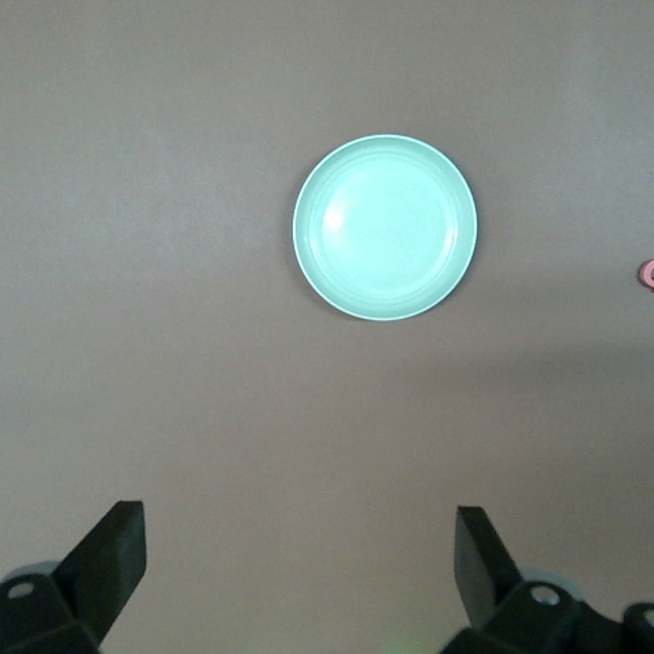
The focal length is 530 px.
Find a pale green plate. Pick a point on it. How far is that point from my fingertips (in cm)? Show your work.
Where the fingertips would meet: at (300, 532), depth ≈ 16.4 cm
Pale green plate: at (386, 218), depth ≈ 59.2 cm
Ahead = object depth - fingertip depth = 59.2 - 16.4 = 42.8 cm
Right of the fingertips ≈ 6.9 cm
Down from the fingertips ≈ -19.0 cm
Total distance = sqrt(ahead^2 + right^2 + down^2) = sqrt(42.8^2 + 6.9^2 + (-19.0)^2) = 47.3 cm
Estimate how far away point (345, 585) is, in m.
0.671
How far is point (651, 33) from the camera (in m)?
0.552
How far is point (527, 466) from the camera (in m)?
0.638
